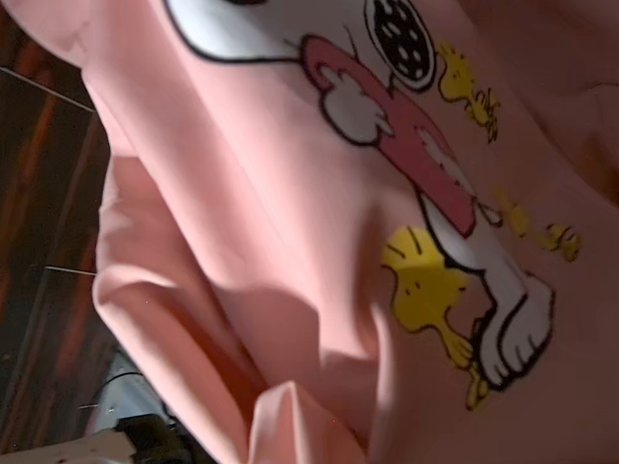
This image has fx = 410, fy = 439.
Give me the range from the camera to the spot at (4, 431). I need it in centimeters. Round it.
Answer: 67 cm
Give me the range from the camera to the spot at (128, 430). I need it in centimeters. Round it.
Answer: 45 cm
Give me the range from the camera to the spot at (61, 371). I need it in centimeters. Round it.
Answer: 71 cm
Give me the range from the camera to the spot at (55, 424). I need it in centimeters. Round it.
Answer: 73 cm
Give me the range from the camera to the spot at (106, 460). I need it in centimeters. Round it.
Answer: 41 cm
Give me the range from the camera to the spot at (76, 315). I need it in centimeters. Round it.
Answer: 71 cm
